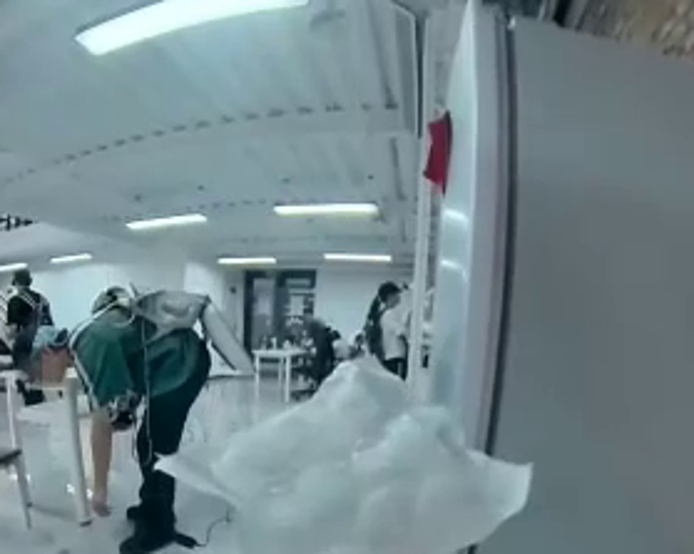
Tell me the distance between the camera and the point at (78,140). In cm, please.
~338.4 cm

What's the range from the camera to the point at (473,232), in cm?
~48.4 cm

Which has the larger depth value, the point at (118,530) or the point at (573,232)?
the point at (118,530)

From where this photo was taken, how far away is the point at (550,475), in cm?
~41.1 cm

Estimate depth: the point at (8,465). In cm, please.
~127.7 cm

